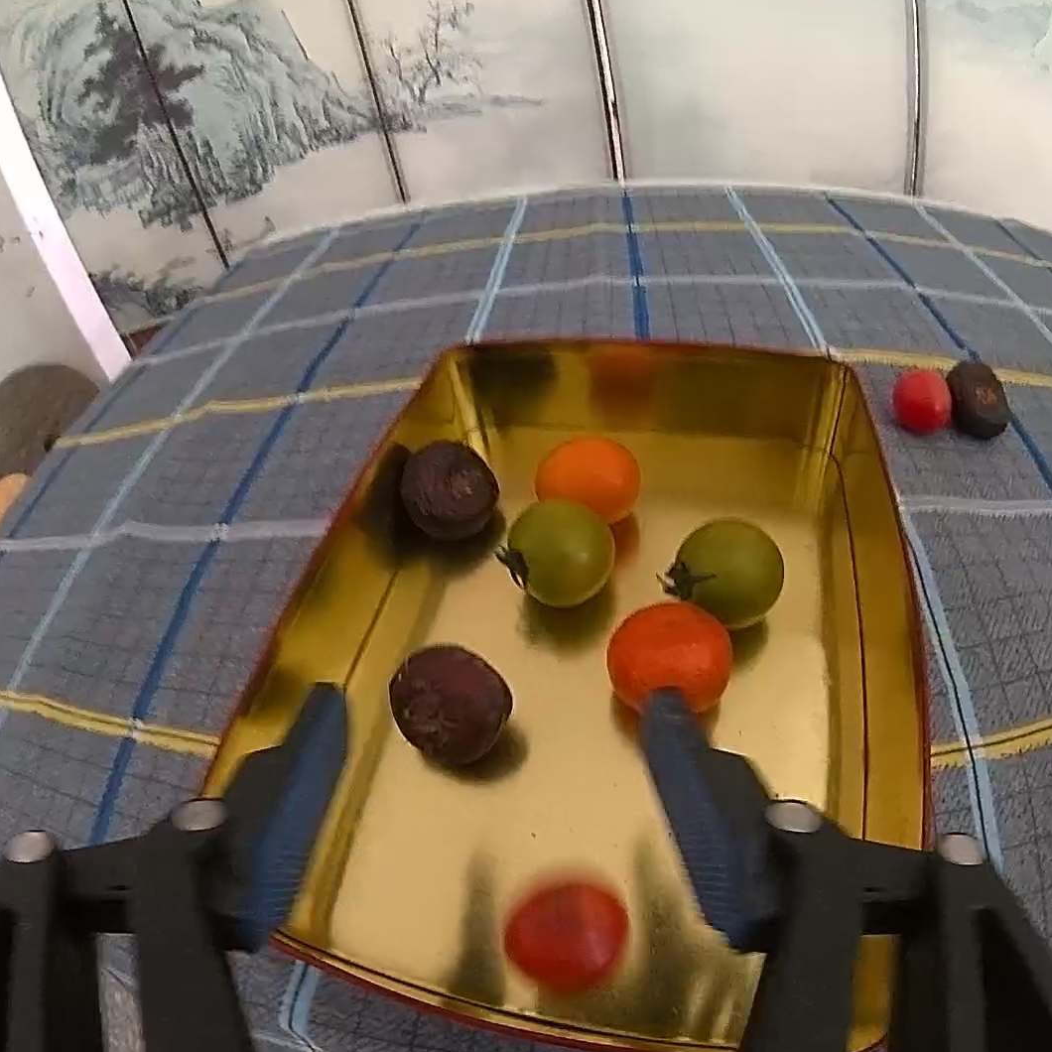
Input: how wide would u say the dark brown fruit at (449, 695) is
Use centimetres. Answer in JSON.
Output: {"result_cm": 3.6}
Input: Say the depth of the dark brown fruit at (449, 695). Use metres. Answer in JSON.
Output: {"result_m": 0.170}
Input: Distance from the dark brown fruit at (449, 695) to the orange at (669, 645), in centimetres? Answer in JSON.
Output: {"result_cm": 6.4}
